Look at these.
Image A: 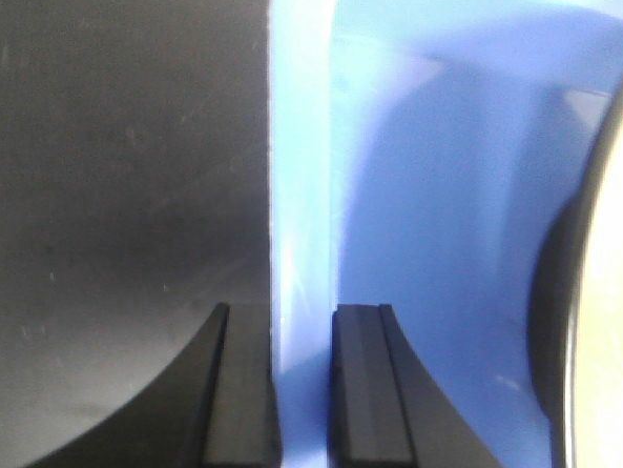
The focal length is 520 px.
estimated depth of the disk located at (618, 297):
16.1 cm
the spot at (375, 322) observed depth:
10.1 cm
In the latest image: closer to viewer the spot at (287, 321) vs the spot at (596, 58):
the spot at (287, 321)
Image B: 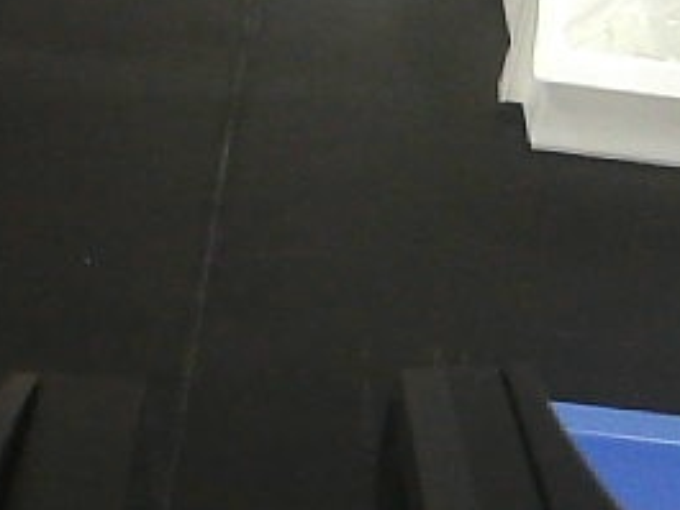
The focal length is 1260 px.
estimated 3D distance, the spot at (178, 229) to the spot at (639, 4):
33.5 cm
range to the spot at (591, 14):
70.6 cm
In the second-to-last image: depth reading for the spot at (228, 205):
30.6 cm
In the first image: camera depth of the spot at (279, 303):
9.2 cm
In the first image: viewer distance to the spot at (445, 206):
18.4 cm
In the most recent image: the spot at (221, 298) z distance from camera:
52.1 cm
